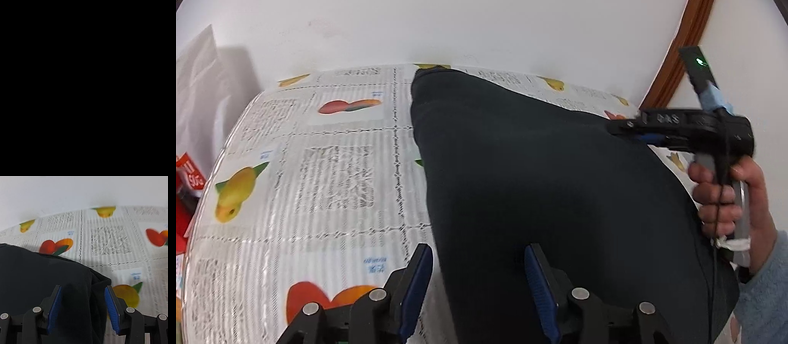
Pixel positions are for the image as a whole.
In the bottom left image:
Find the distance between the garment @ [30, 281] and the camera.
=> 6.2 in
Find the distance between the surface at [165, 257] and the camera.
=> 7.3 in
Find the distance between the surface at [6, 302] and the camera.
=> 5.7 in
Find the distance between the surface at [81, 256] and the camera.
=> 8.8 in
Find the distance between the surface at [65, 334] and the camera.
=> 4.0 in
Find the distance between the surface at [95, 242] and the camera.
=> 9.2 in
